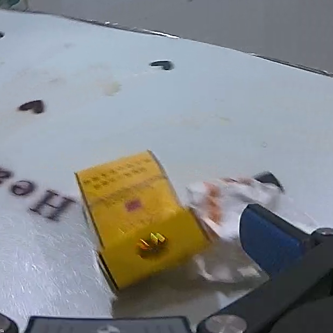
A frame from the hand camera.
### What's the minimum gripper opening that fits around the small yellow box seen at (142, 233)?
The true width of the small yellow box seen at (142, 233) is 5.1 centimetres.

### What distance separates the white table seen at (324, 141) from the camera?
The white table seen at (324, 141) lies at roughly 34.9 centimetres from the camera.

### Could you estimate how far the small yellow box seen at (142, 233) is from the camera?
From the viewpoint of this photo, the small yellow box seen at (142, 233) is 20.6 centimetres away.

